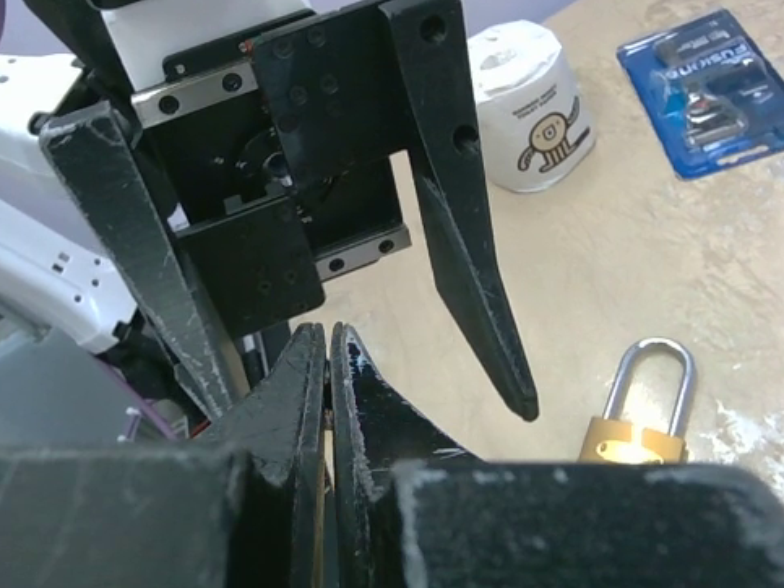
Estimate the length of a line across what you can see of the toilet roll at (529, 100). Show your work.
Real size ≈ 14.9 cm
Edges: (514, 22), (547, 187)
Size in the image = sqrt((547 - 514)^2 + (187 - 22)^2) = 168 px
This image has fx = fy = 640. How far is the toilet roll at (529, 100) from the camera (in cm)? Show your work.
Depth = focal length * real size / size in the image = 640 * 14.9 / 168 = 56.8 cm
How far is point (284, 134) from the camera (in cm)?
19.6
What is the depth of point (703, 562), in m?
0.030
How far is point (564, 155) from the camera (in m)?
0.563
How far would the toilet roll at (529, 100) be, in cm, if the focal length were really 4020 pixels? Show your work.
Depth = focal length * real size / size in the image = 4020 * 14.9 / 168 = 356.5 cm
